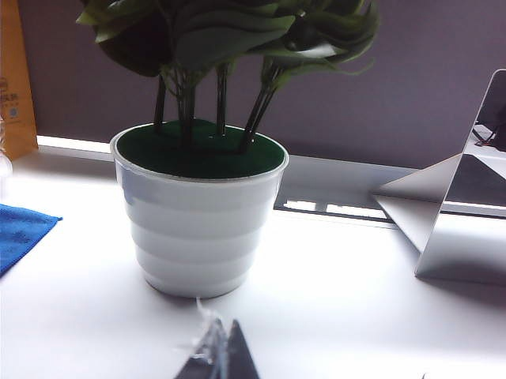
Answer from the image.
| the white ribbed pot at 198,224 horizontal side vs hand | Left. |
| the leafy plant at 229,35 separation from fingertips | 17.5 cm. |
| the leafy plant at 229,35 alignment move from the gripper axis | Left: 1.0 cm, up: 5.6 cm. |
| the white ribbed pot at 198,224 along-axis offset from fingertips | 17.5 cm. |
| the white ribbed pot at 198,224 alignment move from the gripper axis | Left: 4.2 cm, down: 8.5 cm. |
